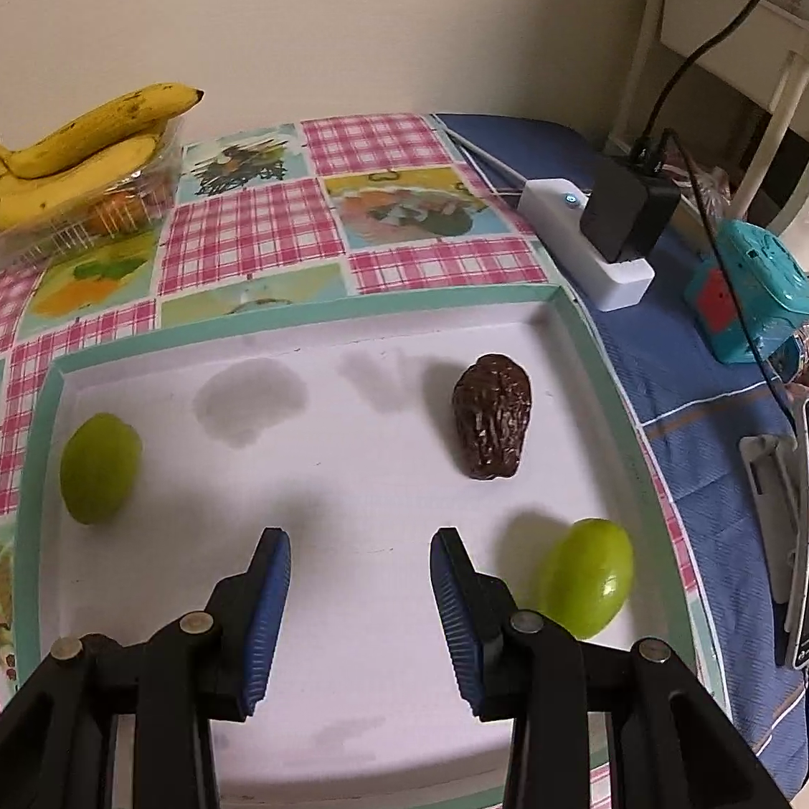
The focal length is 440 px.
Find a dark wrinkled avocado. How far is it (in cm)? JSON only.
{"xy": [492, 392], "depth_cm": 18.4}
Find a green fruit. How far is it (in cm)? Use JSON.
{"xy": [101, 454], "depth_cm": 17.1}
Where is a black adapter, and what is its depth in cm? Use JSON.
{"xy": [631, 204], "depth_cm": 19.7}
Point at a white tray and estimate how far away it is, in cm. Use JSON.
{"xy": [316, 431], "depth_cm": 21.1}
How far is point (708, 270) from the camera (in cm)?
22.6
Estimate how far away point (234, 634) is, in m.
0.073
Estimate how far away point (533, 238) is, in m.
0.268
